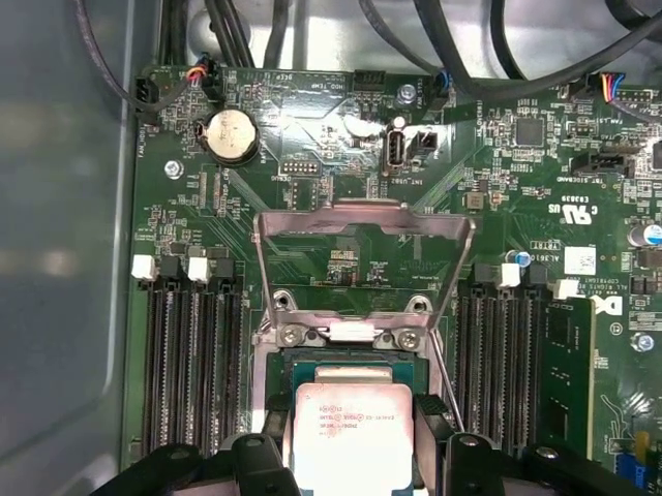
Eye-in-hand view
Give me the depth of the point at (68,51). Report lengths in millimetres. 129 millimeters.
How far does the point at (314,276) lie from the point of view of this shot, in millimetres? 169 millimeters.
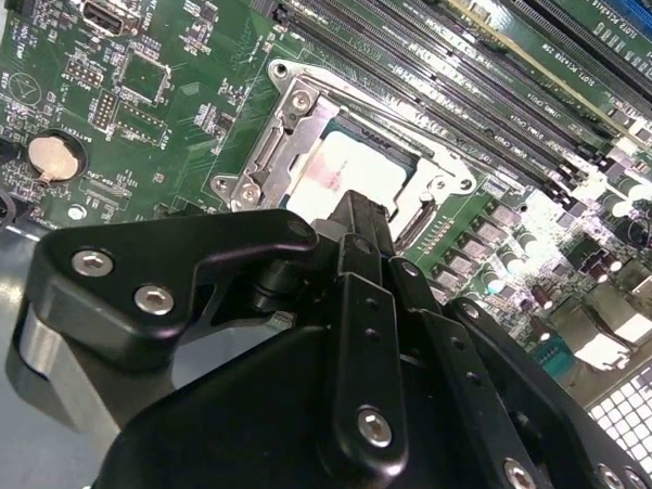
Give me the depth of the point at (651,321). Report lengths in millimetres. 203 millimeters.
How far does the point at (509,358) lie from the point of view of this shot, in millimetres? 104 millimeters.
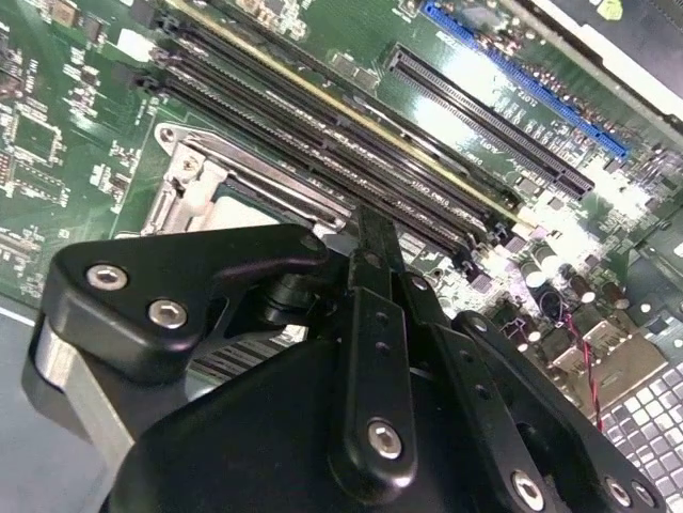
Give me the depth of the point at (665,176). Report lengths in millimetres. 166 millimeters.
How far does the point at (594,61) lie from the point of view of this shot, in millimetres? 83 millimeters.
